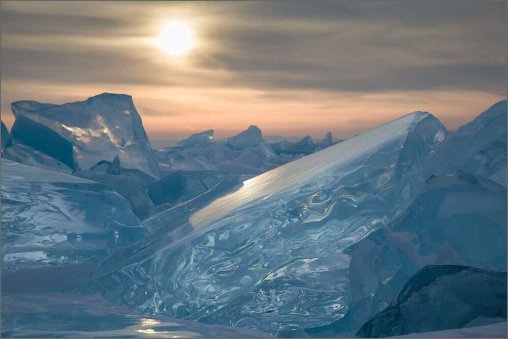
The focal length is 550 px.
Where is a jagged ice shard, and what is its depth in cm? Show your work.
Pixel: (273, 223)
Opposite edges: (75, 290), (443, 137)
Apparent size = √((443 − 75)² + (290 − 137)²) = 399 px
True size ≈ 145.0 cm
Depth = focal length × true size ÷ apparent size = 550 × 145.0 ÷ 399 = 199.9 cm
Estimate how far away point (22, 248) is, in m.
2.266
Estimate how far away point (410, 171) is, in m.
1.968
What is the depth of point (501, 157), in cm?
221.9
